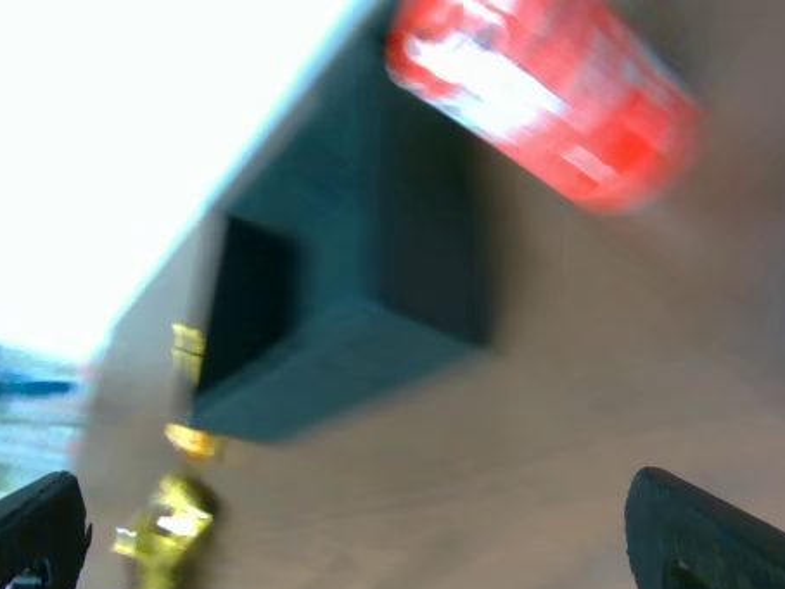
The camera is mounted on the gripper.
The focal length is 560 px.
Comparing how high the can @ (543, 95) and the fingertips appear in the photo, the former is higher.
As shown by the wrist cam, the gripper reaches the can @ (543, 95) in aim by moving up.
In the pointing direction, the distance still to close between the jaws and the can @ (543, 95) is 140 millimetres.
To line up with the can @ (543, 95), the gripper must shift right.
